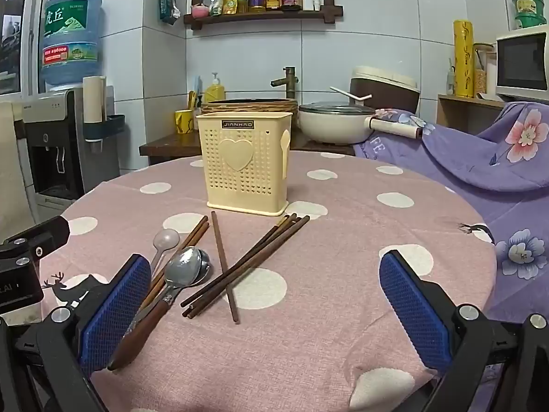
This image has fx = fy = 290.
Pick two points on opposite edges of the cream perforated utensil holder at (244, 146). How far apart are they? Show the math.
Physical span ≈ 13.5 cm
Edge pixels: (204, 162), (287, 164)
Span in the image = √((287 - 204)² + (164 - 162)²) = 83 px
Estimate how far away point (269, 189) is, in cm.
43.7
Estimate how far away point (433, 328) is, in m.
0.063
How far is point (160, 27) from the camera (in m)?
1.079
